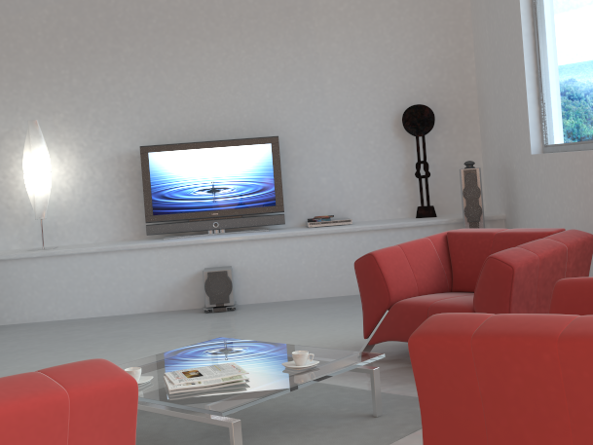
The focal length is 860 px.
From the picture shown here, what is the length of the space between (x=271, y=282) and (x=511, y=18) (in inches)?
128

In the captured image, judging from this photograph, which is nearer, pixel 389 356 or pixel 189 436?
pixel 189 436

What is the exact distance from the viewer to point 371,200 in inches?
346

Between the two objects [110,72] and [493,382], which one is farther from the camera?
[110,72]

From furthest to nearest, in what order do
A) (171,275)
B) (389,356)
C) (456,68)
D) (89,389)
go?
(456,68)
(171,275)
(389,356)
(89,389)

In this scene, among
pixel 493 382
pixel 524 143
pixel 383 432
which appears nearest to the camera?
pixel 493 382

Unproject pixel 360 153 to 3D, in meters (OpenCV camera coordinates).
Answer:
(0.65, -0.70, 8.75)

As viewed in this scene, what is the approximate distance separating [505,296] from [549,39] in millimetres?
3195

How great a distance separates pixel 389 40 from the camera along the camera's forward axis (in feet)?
28.6

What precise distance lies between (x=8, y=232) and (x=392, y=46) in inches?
169

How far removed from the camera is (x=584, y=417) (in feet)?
8.39

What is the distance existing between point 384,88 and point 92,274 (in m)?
3.41

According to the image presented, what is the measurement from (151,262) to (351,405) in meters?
4.04

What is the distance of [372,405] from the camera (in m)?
4.41

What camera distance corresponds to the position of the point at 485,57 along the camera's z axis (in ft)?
27.6

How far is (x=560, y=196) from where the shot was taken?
6.77 metres

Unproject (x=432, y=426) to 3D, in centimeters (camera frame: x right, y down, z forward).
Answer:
(46, 69, 299)

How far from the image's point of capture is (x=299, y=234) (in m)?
8.11

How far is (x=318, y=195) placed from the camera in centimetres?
875

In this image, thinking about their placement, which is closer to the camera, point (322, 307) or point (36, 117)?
point (322, 307)

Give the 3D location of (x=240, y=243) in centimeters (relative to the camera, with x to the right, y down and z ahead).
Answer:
(-52, 20, 812)

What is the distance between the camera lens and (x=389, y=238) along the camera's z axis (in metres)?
8.22

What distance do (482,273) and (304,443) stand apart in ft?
4.81
